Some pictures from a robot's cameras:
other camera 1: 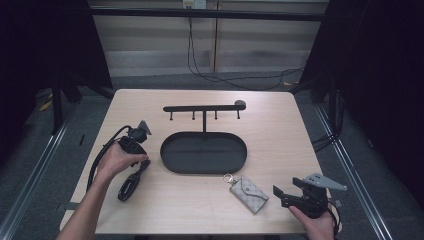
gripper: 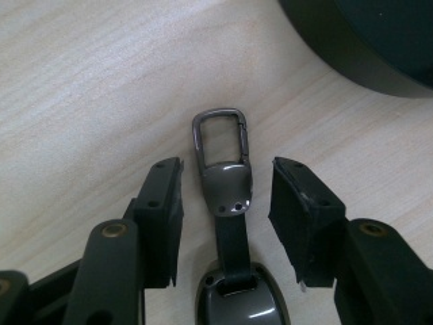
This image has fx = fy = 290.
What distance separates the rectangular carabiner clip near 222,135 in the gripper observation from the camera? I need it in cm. Estimated at 12.0 cm.
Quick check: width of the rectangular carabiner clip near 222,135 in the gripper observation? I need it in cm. My estimate is 2.1 cm.
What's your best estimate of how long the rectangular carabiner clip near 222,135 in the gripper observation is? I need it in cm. Best guess, 4.3 cm.
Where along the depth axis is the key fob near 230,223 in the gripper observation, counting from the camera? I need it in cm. Depth: 11.8 cm.
